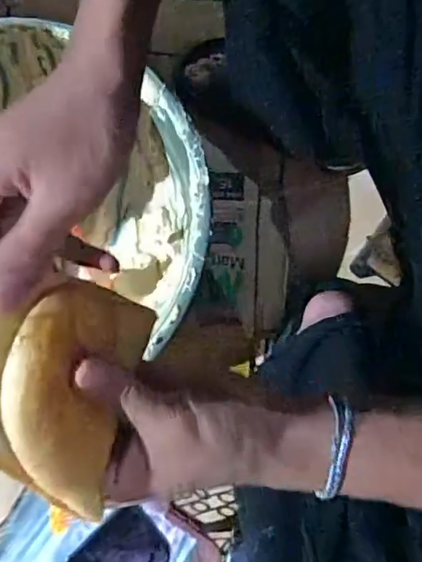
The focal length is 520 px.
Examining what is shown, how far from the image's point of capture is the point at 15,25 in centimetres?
50.3

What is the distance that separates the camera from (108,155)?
0.231m

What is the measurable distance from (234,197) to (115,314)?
0.421m

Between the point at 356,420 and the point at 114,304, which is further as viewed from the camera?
the point at 356,420

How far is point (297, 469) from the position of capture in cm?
29.8

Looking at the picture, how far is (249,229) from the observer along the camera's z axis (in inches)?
26.42

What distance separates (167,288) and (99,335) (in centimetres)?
30.9

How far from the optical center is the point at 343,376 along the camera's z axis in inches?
19.86

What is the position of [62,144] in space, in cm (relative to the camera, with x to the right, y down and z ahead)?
(-6.5, -6.1, 22.2)

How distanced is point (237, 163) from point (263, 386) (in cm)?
30.0

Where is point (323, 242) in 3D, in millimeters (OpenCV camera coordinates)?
(146, -52, 680)

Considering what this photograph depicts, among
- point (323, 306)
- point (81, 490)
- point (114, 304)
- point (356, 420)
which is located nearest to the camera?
point (81, 490)

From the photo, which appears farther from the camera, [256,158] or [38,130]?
[256,158]

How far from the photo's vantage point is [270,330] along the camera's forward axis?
66.8 cm

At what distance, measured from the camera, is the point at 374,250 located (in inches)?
23.58

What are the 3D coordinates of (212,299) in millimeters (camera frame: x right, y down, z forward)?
(1, 20, 649)

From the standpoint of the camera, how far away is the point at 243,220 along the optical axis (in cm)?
67.3

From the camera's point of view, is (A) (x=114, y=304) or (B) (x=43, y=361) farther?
(A) (x=114, y=304)

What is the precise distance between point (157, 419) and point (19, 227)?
4.45 inches

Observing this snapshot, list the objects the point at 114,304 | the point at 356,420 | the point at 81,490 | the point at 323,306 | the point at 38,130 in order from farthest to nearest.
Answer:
the point at 323,306
the point at 356,420
the point at 114,304
the point at 81,490
the point at 38,130

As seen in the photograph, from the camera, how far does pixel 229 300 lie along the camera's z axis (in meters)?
0.652

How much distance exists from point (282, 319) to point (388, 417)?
34.2 cm

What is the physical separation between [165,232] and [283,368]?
21.4 centimetres
